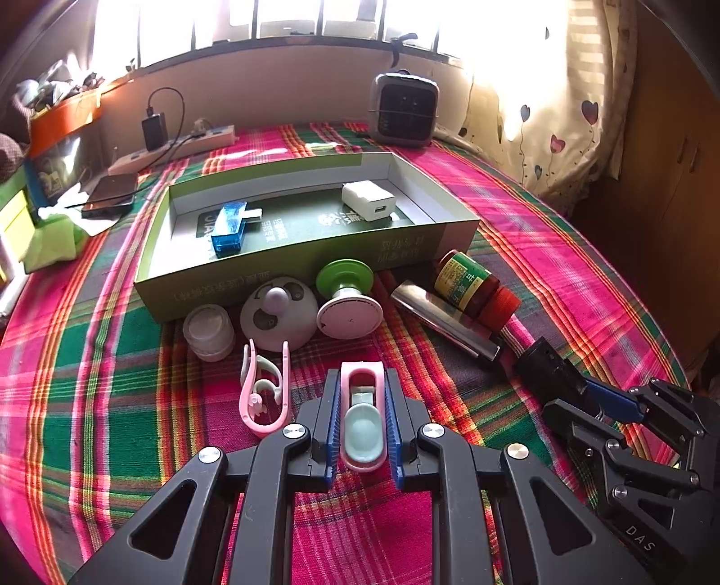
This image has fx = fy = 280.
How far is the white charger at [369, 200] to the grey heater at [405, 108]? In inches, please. 11.5 in
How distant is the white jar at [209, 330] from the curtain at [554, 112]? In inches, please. 30.8 in
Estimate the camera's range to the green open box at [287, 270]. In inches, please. 6.1 in
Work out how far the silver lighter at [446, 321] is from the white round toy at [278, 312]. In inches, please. 3.7 in
